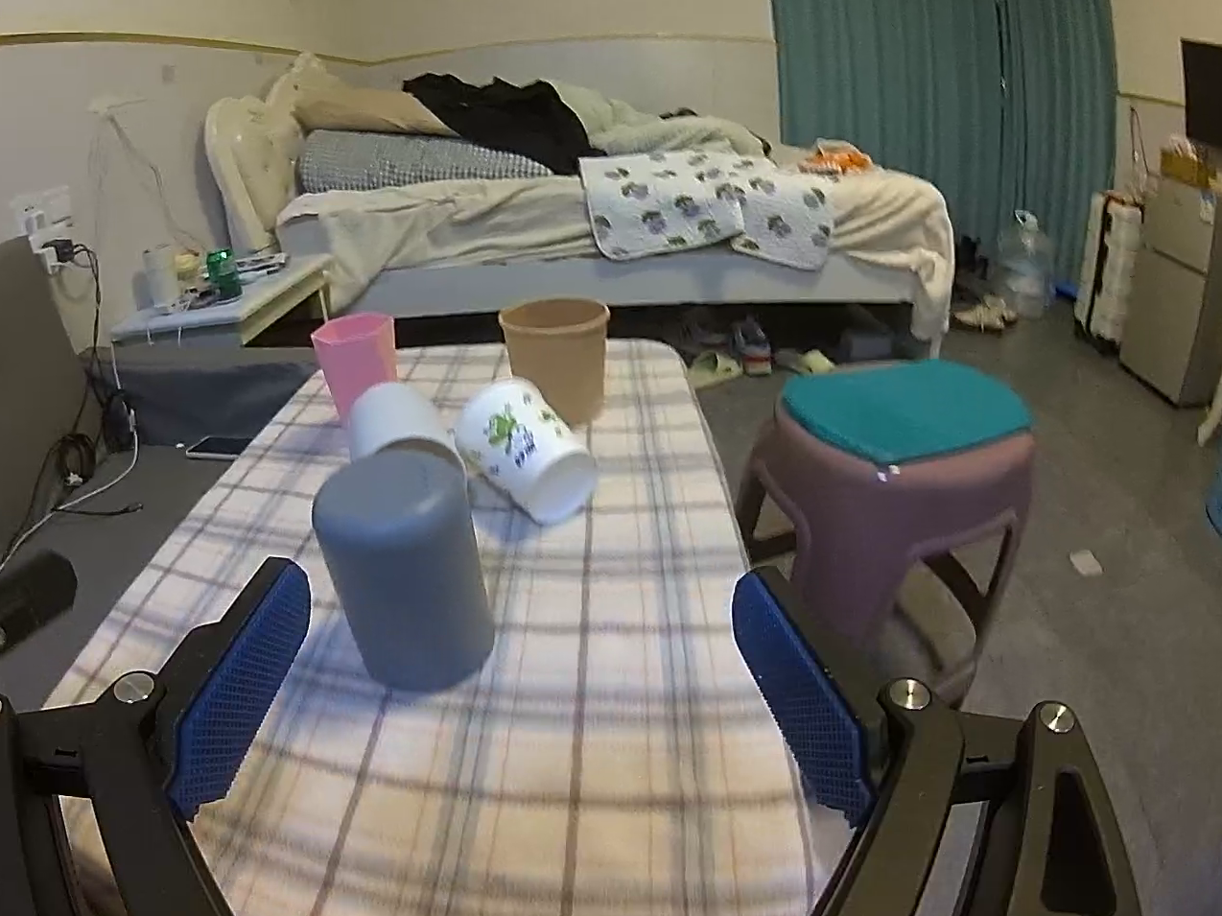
length of the white cup at pixel (510, 433) (centimetres): 9.8
the brown cup at pixel (552, 338) depth from viewpoint (centimetres): 43.8
estimated width of the white cup at pixel (510, 433) (centimetres): 5.7
the pink cup at pixel (356, 346) distance from lens (centimetres): 44.4
